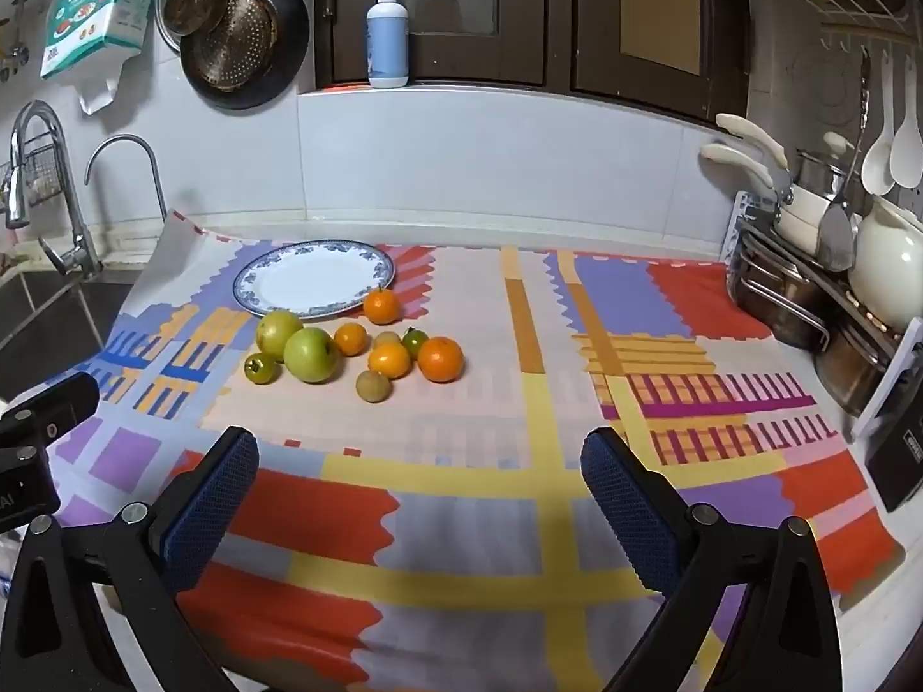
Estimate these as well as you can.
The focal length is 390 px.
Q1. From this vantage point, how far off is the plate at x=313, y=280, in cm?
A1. About 51.6 cm

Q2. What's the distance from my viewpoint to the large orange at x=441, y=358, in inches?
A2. About 13.4 in

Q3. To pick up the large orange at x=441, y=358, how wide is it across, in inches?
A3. About 1.6 in

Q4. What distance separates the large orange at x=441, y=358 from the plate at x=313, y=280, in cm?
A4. About 25.3 cm

